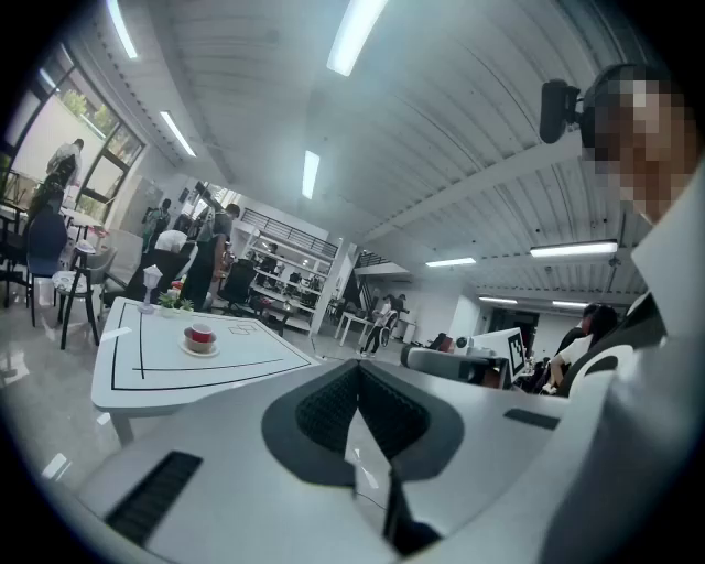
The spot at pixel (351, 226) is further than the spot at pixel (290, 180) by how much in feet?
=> 3.4 ft
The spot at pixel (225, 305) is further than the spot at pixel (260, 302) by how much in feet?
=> 1.4 ft
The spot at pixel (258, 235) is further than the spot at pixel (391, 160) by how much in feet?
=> 5.9 ft
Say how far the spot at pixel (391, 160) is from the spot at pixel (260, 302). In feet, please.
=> 8.8 ft
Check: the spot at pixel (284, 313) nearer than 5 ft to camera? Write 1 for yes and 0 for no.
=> 0
